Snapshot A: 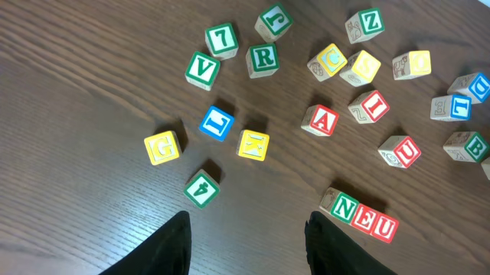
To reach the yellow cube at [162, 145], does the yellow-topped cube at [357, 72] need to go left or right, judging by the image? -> left
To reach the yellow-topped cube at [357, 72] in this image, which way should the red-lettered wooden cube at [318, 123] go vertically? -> up
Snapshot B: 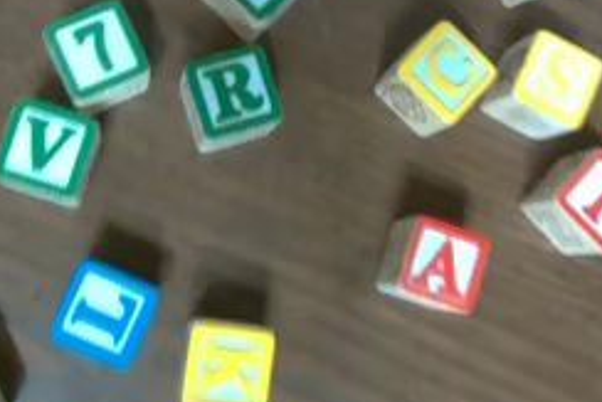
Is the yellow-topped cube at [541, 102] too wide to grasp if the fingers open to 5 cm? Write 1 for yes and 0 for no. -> 0
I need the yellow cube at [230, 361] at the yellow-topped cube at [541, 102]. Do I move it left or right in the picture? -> right
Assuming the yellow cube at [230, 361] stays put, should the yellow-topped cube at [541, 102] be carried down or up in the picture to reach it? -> down
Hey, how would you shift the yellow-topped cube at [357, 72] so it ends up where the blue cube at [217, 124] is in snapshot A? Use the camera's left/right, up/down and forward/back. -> left: 16.5 cm, down: 6.4 cm, back: 2.5 cm
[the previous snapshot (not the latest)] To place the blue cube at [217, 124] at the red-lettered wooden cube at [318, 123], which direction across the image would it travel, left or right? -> right
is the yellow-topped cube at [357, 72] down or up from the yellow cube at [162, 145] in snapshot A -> up
